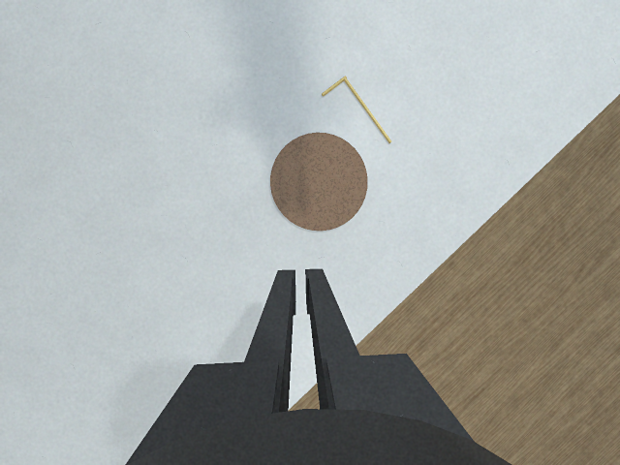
> In this picture, how far from the camera is the coaster @ (x=319, y=181) (cm)?
24.1 centimetres
> In this picture, how far from the camera is the spot at (x=586, y=279) (cm)?
117.6 centimetres
> What is the depth value of the hex key @ (x=361, y=103) (cm)?
24.1 centimetres
